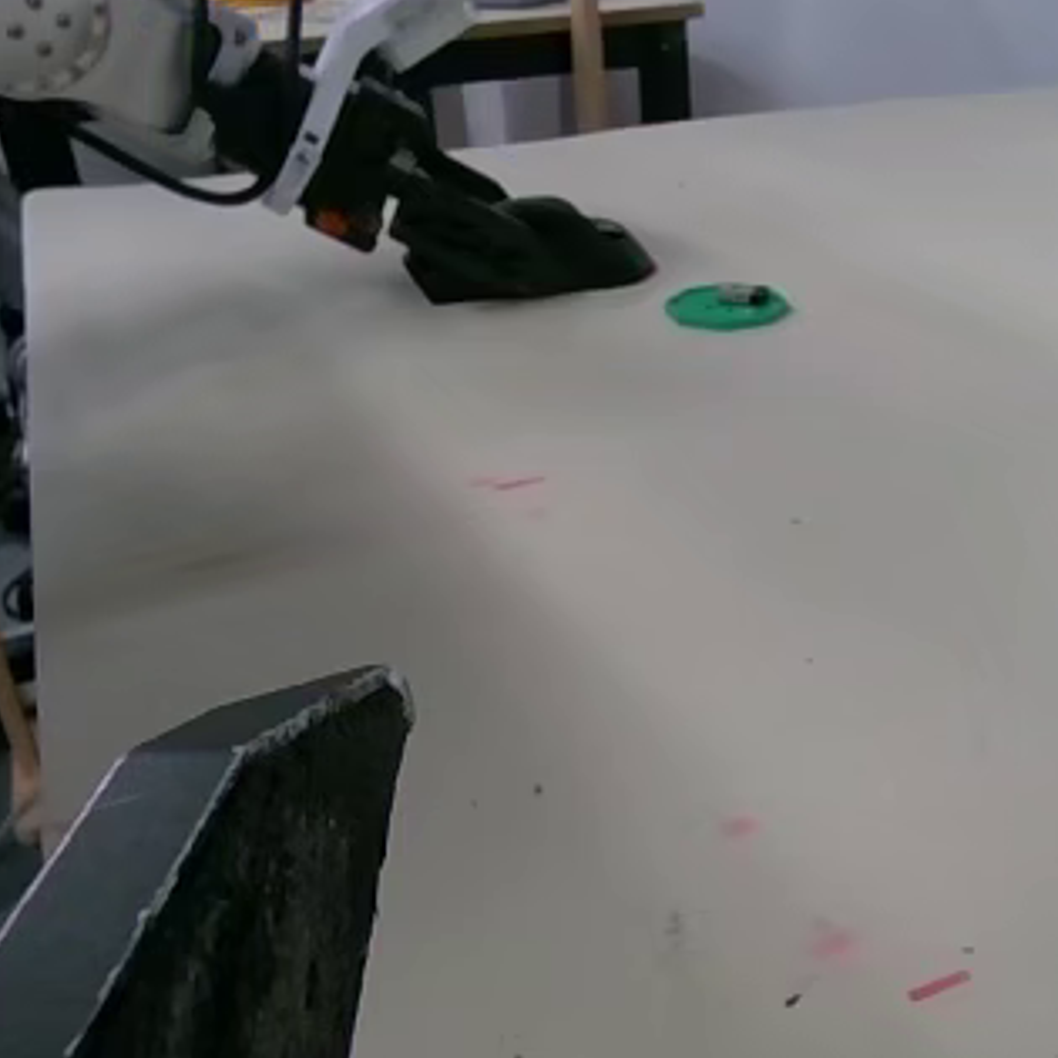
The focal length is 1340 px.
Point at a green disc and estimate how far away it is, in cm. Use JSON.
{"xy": [713, 303], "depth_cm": 54.6}
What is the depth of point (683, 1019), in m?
0.219
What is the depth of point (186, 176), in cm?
53.3
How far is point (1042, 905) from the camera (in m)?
0.241
